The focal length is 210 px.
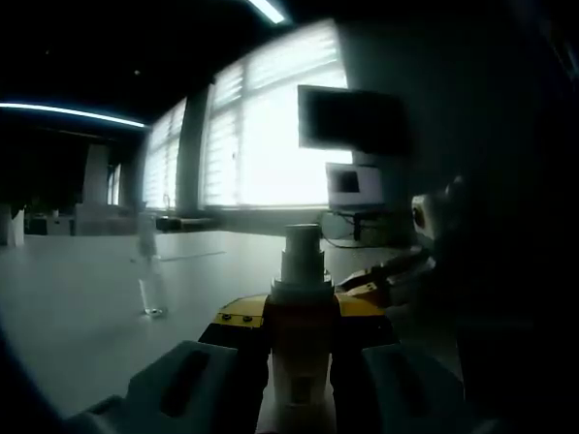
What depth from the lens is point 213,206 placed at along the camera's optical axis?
2045 millimetres

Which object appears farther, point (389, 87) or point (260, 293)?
point (389, 87)

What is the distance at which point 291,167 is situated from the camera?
1.596 m

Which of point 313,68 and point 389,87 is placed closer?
point 389,87

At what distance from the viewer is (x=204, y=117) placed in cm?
223.1

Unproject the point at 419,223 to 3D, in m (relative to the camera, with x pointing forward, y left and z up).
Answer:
(0.202, -0.149, -0.008)

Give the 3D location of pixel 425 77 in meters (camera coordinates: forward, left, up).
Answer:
(0.920, -0.926, 0.943)

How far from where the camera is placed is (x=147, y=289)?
0.593 ft

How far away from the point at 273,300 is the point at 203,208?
2.267 meters

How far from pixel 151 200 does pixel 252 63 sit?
9.079ft

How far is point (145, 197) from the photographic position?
3208 millimetres

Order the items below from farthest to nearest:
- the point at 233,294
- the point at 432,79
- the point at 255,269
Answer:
the point at 432,79
the point at 255,269
the point at 233,294

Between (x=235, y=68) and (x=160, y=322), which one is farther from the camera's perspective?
(x=235, y=68)

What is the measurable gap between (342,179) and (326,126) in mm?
287

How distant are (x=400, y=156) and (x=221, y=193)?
1.669m

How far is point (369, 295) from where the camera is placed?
185 mm

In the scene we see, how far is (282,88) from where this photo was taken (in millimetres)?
1643

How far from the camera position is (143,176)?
3366 millimetres

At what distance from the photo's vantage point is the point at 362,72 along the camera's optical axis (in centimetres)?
118.3

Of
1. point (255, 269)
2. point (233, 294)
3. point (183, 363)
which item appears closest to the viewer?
point (183, 363)

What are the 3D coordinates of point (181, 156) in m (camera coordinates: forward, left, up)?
(2.455, 1.478, 0.818)

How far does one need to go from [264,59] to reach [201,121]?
3.643 ft

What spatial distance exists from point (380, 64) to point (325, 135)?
877mm
